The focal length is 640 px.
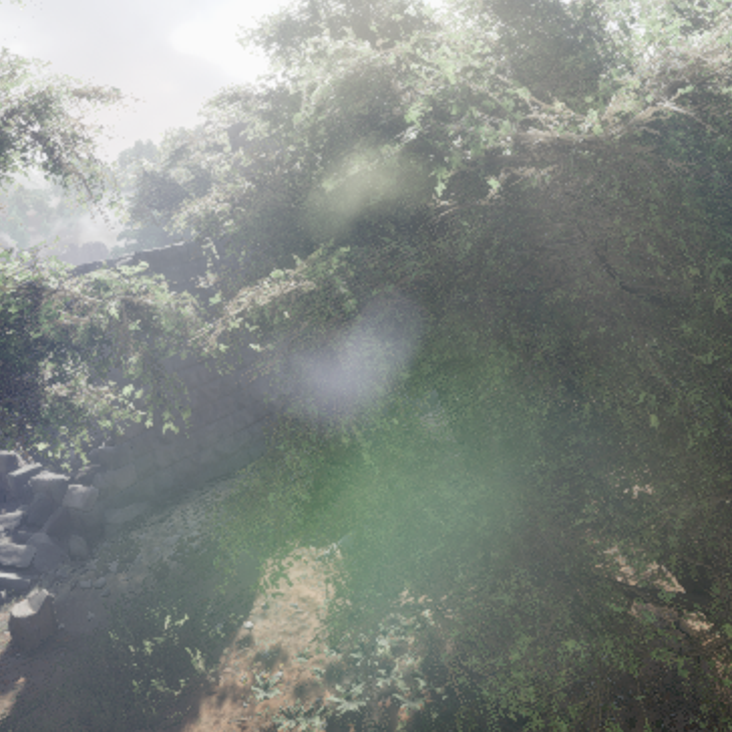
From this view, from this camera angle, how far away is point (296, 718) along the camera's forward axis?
7.55 m

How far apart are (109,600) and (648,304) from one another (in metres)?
9.17

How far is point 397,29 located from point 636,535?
6.18 meters

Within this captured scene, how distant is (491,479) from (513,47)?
128 inches

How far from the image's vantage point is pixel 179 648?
9036 millimetres

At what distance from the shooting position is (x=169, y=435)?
1272cm

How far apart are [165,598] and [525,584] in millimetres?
6938

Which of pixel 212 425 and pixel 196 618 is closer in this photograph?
pixel 196 618

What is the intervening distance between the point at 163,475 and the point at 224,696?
523 cm

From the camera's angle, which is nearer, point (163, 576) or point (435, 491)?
point (435, 491)

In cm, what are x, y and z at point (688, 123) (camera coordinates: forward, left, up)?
(269, -140, 106)

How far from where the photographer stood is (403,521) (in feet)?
16.0

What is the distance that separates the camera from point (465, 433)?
6.79 metres

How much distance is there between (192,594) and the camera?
32.7 feet

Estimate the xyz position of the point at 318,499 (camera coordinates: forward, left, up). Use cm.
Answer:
(524, 37, -99)

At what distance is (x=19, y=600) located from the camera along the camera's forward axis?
10.4 meters

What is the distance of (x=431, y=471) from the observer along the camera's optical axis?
547cm

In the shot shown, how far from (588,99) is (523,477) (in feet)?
11.2

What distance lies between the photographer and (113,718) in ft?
26.3

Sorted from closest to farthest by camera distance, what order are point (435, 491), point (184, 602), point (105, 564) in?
point (435, 491) < point (184, 602) < point (105, 564)

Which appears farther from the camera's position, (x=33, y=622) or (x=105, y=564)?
(x=105, y=564)

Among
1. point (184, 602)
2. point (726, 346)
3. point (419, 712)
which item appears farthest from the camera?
point (184, 602)

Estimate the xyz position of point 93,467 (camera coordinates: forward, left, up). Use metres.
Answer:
(12.81, 5.26, -1.84)
